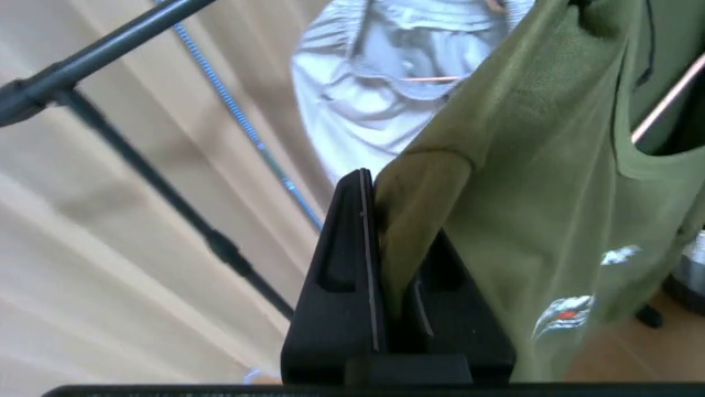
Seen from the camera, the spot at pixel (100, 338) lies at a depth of 33.1 inches.
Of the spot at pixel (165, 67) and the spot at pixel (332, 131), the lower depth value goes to the spot at pixel (165, 67).
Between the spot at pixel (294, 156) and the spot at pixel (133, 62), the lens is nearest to the spot at pixel (133, 62).
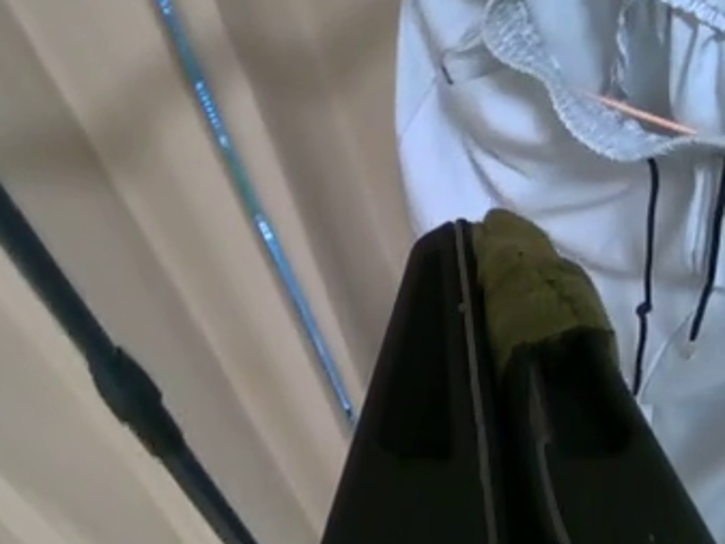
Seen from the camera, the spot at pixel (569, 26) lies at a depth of 18.1 inches.
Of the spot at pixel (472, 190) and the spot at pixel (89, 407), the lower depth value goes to the spot at pixel (472, 190).
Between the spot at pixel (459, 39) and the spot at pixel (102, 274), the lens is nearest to the spot at pixel (459, 39).
